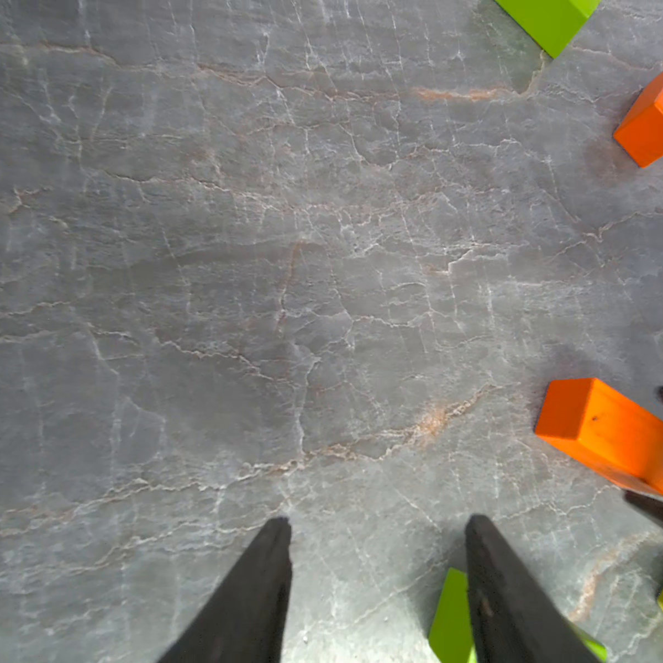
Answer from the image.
The TCP must translate sideways to align with the orange brick at (595, 424), by four inches right.
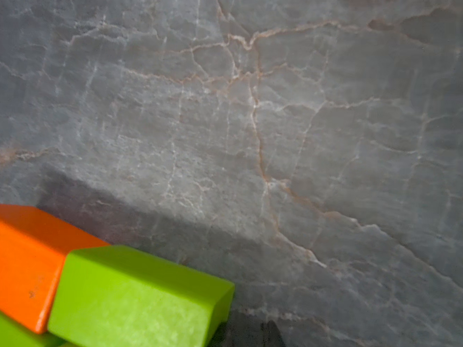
The TCP must translate sideways to align with the painted wooden orange brick at (8, 246), by four inches left.
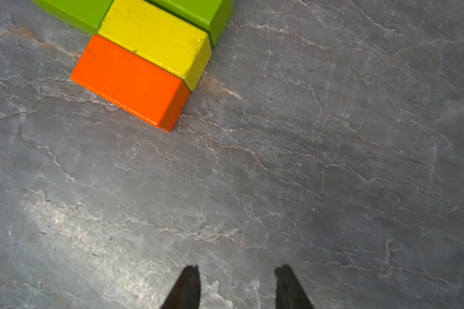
The TCP must translate sideways to align with the orange corner brick at (113, 72), by three inches left.
